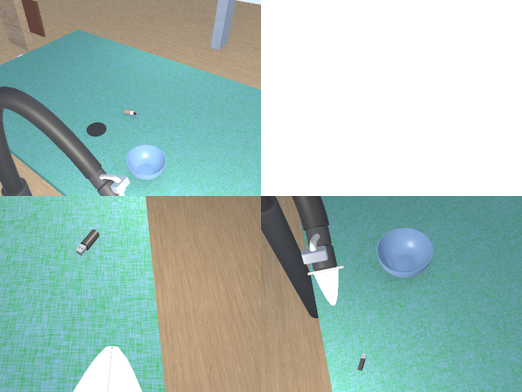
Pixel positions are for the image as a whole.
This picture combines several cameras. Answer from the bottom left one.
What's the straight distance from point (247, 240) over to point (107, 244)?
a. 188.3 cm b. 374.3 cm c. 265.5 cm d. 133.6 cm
d.
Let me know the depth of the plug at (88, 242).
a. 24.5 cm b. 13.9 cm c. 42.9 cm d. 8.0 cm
a.
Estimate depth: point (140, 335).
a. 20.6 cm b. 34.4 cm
a.
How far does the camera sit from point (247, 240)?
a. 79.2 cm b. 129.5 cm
b.
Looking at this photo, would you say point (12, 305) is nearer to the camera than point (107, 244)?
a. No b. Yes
b.
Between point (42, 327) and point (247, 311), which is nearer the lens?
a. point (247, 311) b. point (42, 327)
b.
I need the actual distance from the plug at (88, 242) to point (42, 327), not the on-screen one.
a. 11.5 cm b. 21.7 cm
a.
